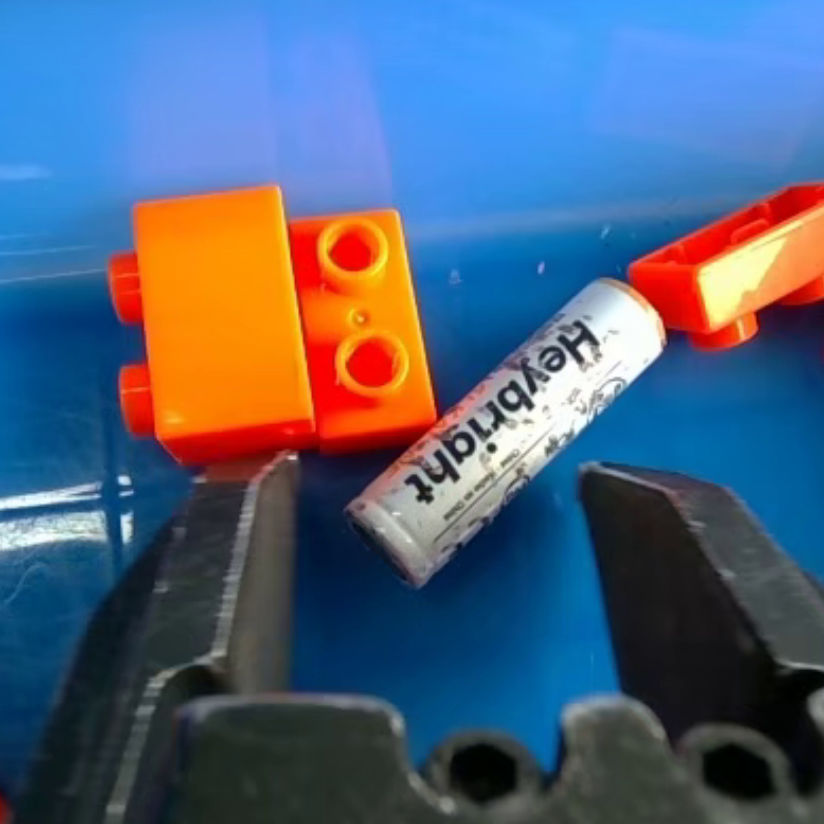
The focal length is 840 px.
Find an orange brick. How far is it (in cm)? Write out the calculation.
Position in the image: (352, 265)
Opposite edges: (347, 215), (380, 446)
Apparent size = √((380 - 347)² + (446 - 215)²) = 233 px
Real size ≈ 2.9 cm
Depth = focal length × real size / apparent size = 840 × 2.9 / 233 = 10.5 cm
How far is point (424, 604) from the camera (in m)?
0.11
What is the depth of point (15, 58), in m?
0.08
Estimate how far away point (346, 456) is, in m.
0.11
